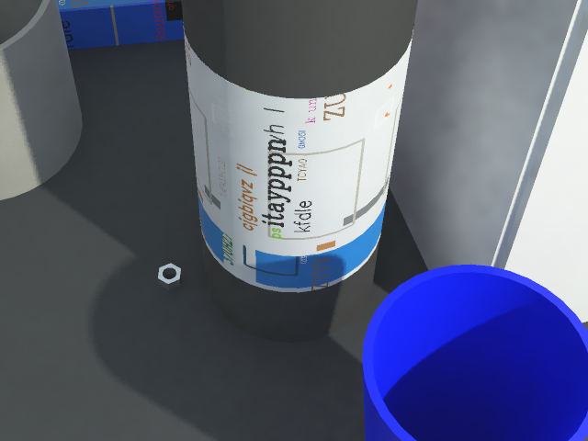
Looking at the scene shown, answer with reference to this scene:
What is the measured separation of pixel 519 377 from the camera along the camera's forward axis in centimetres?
34.1

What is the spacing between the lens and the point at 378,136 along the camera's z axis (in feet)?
1.101

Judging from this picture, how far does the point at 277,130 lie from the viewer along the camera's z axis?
31.6cm

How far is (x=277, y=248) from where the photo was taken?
0.369 meters

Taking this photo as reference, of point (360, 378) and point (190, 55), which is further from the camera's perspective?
point (360, 378)

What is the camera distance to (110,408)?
40.4 cm

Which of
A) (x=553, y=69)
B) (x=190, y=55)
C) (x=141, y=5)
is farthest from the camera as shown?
(x=141, y=5)

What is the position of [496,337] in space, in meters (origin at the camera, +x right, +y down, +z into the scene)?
(0.069, 0.040, 0.337)

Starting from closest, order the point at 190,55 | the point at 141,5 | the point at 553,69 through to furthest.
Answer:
1. the point at 553,69
2. the point at 190,55
3. the point at 141,5

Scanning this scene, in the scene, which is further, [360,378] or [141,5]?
[141,5]

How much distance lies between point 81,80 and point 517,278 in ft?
0.932

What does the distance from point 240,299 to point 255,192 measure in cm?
7.7

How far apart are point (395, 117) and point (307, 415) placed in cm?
13.4

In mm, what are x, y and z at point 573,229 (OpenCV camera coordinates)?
(103, 3, 365)

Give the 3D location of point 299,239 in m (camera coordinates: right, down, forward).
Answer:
(0.002, 0.007, 0.363)

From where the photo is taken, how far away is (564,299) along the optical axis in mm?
410

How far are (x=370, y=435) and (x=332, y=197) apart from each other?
8.4cm

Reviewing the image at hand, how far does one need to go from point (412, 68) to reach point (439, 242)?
75 millimetres

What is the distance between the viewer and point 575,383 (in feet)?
1.011

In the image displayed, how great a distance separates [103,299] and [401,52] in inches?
7.49

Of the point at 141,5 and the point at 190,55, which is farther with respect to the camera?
the point at 141,5

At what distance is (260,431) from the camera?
15.72 inches

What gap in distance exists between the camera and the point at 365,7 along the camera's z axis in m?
0.281
